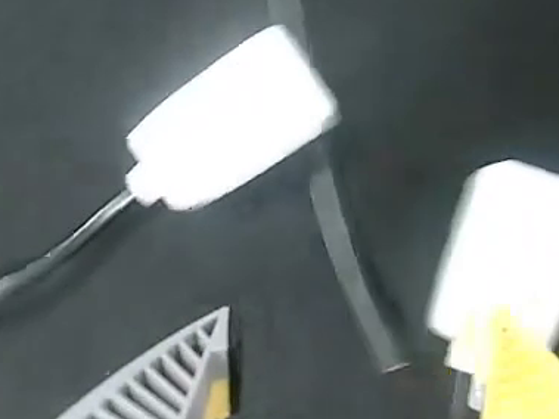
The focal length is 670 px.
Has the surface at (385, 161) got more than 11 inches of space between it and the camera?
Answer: No
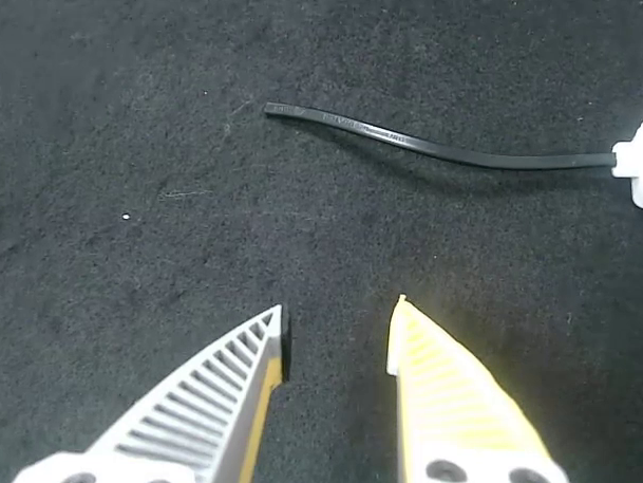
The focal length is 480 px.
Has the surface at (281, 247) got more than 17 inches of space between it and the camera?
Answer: No
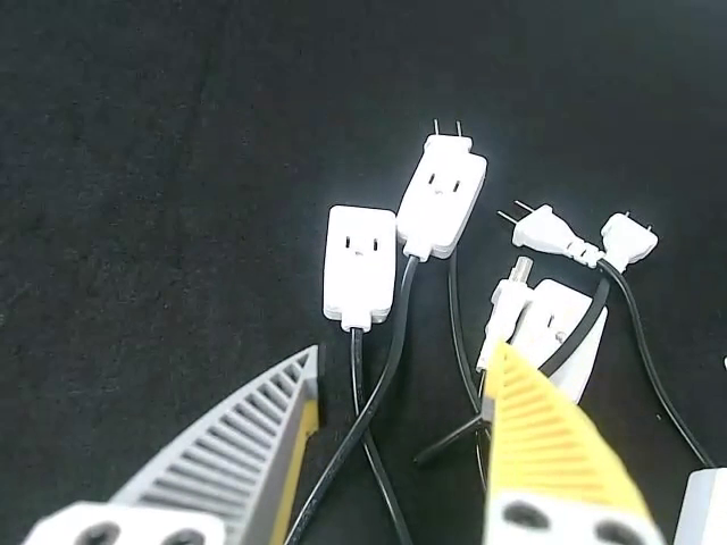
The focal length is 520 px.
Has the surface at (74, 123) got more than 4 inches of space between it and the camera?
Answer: Yes
